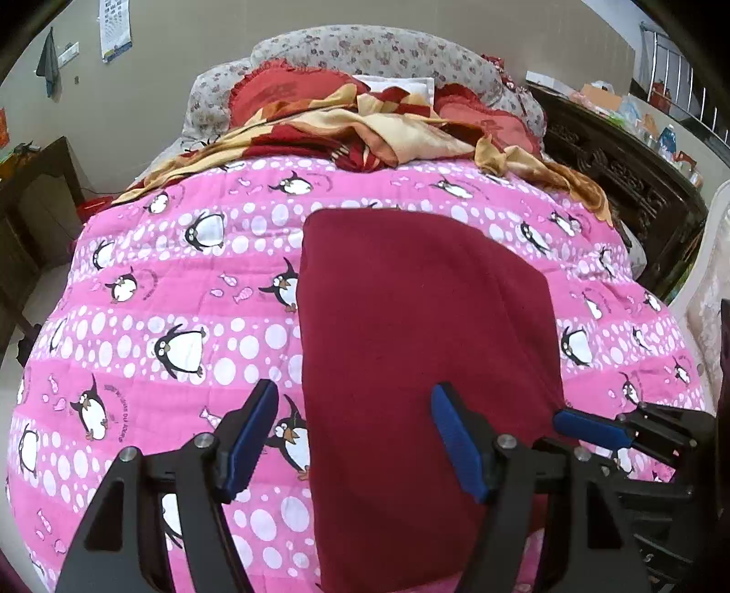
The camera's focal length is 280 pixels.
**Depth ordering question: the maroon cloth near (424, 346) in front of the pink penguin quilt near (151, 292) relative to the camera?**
yes

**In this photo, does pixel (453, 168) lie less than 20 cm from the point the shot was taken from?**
no

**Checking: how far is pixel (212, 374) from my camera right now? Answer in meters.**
0.200 m

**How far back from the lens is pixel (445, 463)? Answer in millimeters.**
111 mm

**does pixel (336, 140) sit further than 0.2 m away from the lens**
yes

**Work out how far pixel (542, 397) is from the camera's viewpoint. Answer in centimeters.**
14.0 cm

